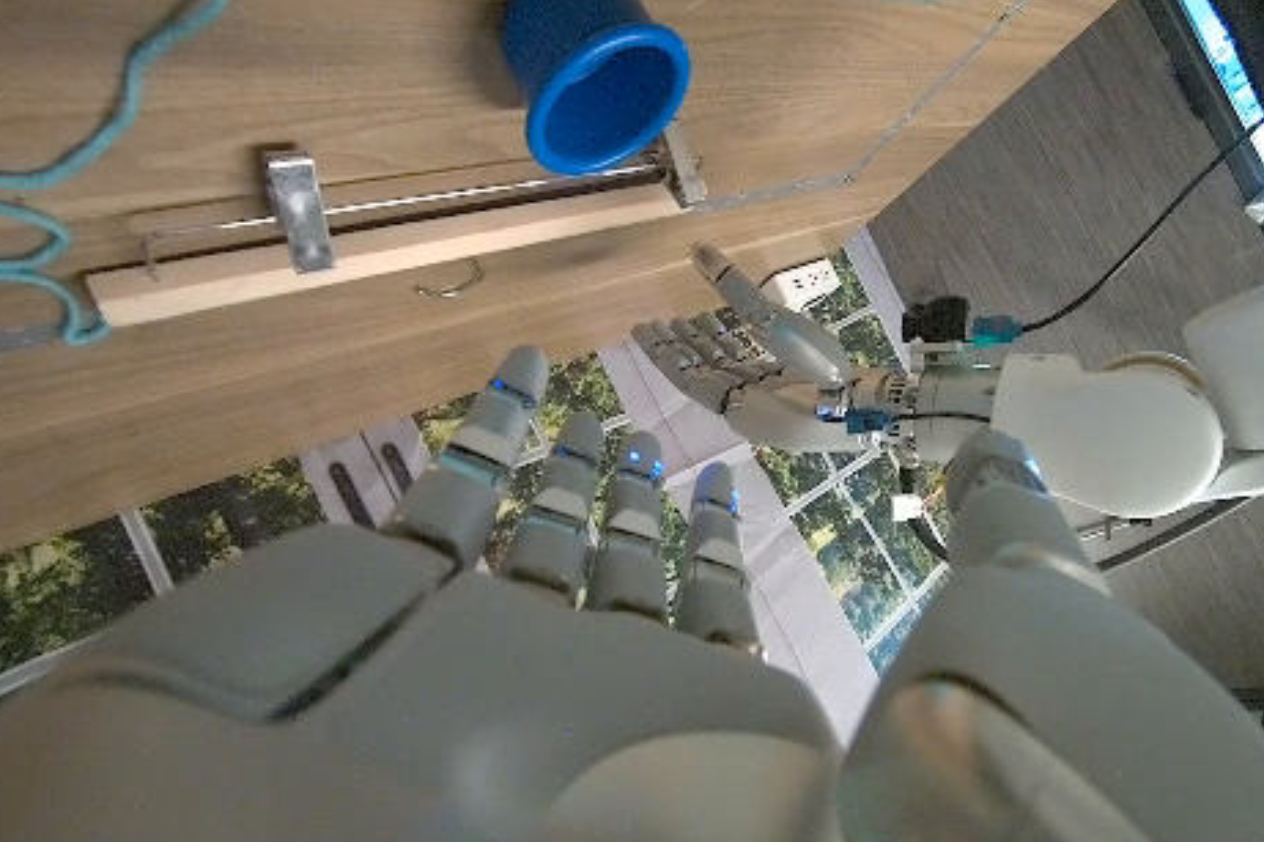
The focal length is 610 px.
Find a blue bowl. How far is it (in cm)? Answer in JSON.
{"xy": [604, 127], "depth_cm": 30.5}
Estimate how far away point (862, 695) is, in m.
0.796
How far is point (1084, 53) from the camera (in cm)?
162.5
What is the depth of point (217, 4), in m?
0.197
